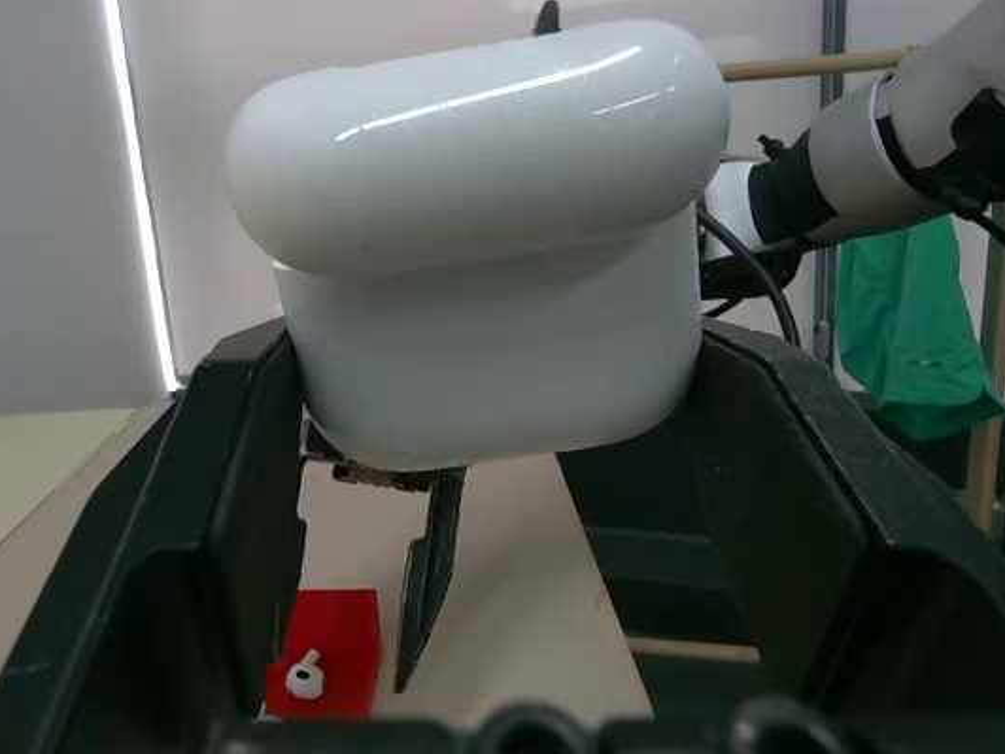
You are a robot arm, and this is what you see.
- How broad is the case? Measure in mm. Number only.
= 48
